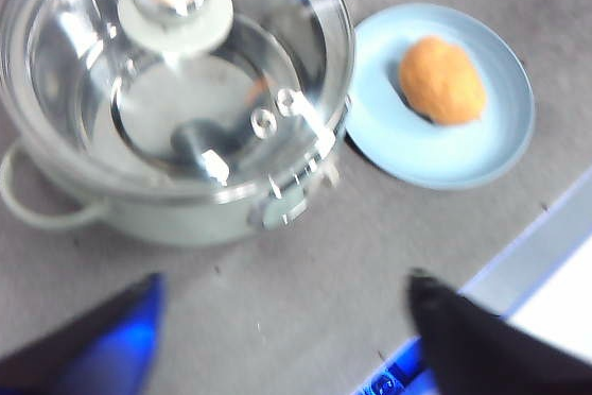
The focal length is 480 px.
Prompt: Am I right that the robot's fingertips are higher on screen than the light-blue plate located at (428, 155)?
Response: No.

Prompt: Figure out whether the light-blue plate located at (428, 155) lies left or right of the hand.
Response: Right.

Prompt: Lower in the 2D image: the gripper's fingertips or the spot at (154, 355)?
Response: The spot at (154, 355).

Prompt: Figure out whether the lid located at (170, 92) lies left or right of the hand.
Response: Left.

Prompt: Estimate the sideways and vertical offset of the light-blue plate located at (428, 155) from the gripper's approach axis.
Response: Right by 13.8 cm, down by 6.2 cm.

